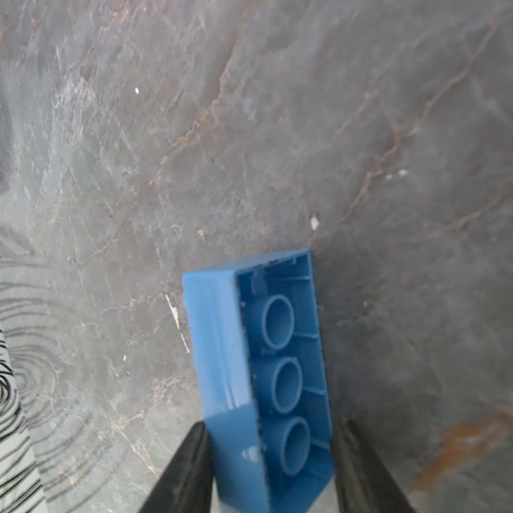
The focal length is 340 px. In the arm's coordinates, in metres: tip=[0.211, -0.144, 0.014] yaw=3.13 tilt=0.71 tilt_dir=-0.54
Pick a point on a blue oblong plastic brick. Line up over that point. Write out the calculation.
Blue oblong plastic brick: at (260, 364)
Spot straight below the gripper: (269, 440)
Offset right in the picture ≈ 0.002 m
Offset up in the picture ≈ 0.025 m
Picture right, in the arm's axes = (cos(yaw), sin(yaw)) = (cos(3.13), sin(3.13)) = (-1.000, 0.012)
Picture up, in the arm's axes = (-sin(yaw), cos(yaw)) = (-0.012, -1.000)
Move = offset right · picture right + offset up · picture up = 0.002 · (-1.000, 0.012) + 0.025 · (-0.012, -1.000) = (-0.002, -0.025) m
Goal = tip + move = (0.211, -0.144) + (-0.002, -0.025) = (0.209, -0.169) m
Distance to move = √((-0.002)² + (-0.025)²) = 0.025 m
Lined up before moving (within 0.02 m)? 0.025 ≥ 0.02, so no
